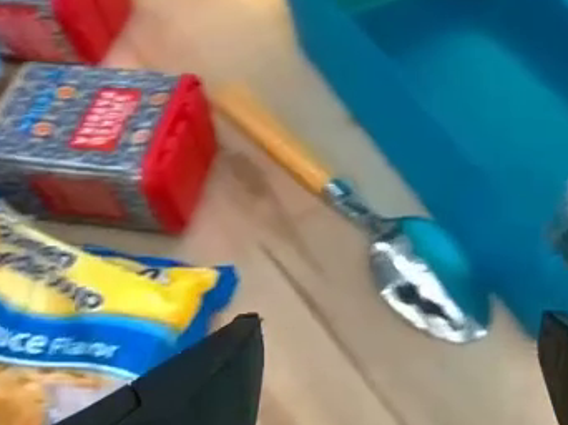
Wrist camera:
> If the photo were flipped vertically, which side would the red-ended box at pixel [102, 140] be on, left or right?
Left
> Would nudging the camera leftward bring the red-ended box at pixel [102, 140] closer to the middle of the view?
Yes
